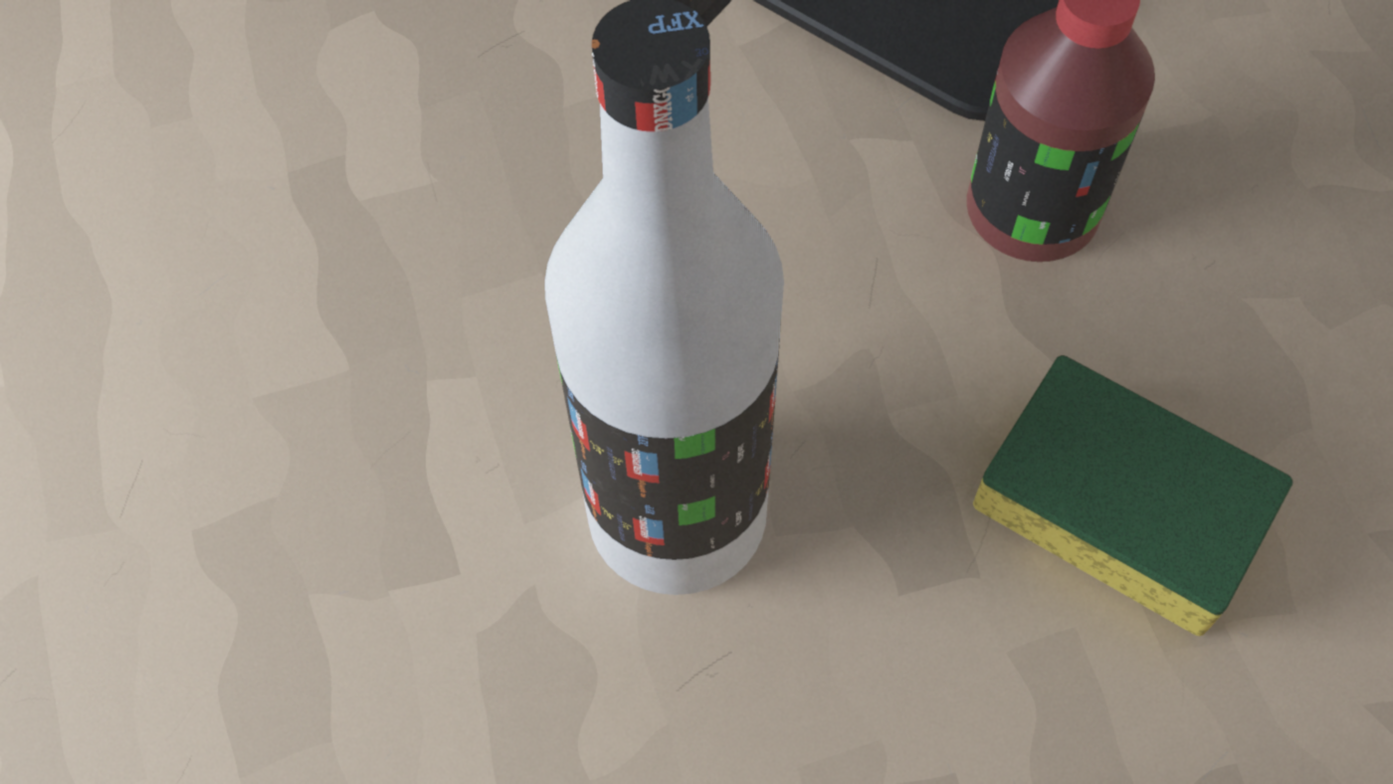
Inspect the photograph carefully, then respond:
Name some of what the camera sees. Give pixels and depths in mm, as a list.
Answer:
- bottle (666,319): 457 mm

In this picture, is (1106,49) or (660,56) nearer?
(660,56)

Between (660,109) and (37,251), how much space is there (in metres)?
0.45

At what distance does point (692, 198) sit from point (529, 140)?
334mm

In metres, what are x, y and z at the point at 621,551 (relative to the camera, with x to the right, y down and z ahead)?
(-0.030, 0.064, 0.614)

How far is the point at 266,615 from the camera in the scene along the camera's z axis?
636 millimetres

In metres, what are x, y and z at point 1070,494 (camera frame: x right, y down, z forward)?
(0.151, 0.041, 0.622)

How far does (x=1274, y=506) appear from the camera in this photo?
0.62 m

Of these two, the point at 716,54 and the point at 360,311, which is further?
the point at 716,54

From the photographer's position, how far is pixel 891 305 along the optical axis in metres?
0.70

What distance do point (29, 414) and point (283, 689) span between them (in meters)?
0.18

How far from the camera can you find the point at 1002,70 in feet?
2.09

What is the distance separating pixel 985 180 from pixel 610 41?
13.17 inches

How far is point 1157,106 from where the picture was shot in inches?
29.55

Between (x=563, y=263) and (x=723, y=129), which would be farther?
(x=723, y=129)

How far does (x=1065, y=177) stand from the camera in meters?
0.65

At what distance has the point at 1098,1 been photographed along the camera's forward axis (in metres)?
0.60

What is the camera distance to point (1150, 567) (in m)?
0.61
